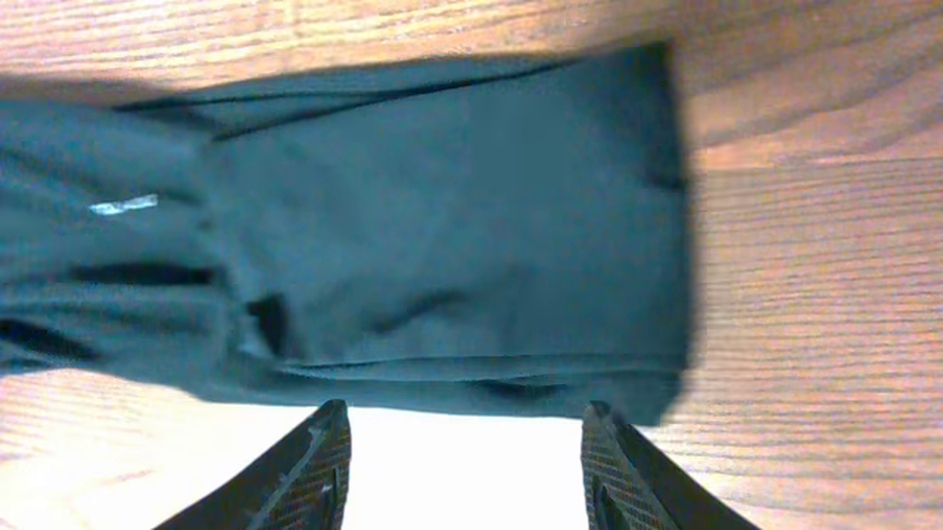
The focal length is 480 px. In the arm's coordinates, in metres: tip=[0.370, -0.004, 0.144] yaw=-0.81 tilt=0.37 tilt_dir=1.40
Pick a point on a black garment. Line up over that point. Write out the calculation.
Black garment: at (385, 236)
Spot straight below the gripper: (536, 292)
Error right in the picture ≈ -0.080 m
Error up in the picture ≈ 0.028 m
Picture right, in the arm's axes = (cos(yaw), sin(yaw)) = (cos(-0.81), sin(-0.81)) = (0.689, -0.724)
Picture up, in the arm's axes = (-sin(yaw), cos(yaw)) = (0.724, 0.689)
Move = error right * picture right + error up * picture up = -0.080 * (0.689, -0.724) + 0.028 * (0.724, 0.689) = (-0.035, 0.077) m
Goal = tip + move = (0.370, -0.004) + (-0.035, 0.077) = (0.335, 0.073) m
Distance to move = sqrt((-0.035)^2 + 0.077^2) = 0.085 m
Lined up before the move (within 0.02 m)? 0.085 >= 0.02, so no
